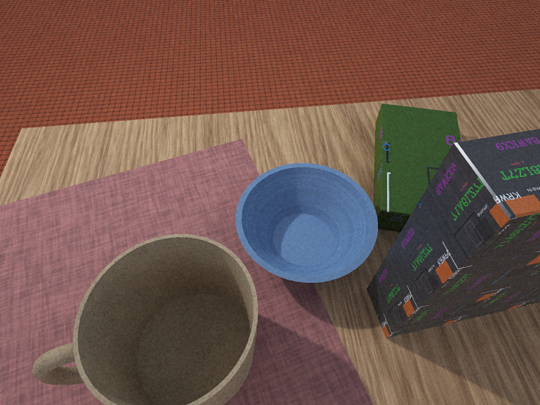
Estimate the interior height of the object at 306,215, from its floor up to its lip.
1.4 inches.
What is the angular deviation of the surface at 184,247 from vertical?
3°.
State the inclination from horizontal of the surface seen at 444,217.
90°.
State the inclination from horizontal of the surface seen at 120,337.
86°.
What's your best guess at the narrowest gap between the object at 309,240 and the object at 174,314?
0.8 inches.
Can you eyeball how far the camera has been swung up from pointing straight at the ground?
35°.
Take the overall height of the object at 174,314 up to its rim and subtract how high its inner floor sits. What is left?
3.1 inches.
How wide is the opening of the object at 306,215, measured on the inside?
4.0 inches.
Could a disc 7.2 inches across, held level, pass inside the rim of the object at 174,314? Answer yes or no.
No.
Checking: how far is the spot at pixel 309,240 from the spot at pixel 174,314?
4.9 inches.
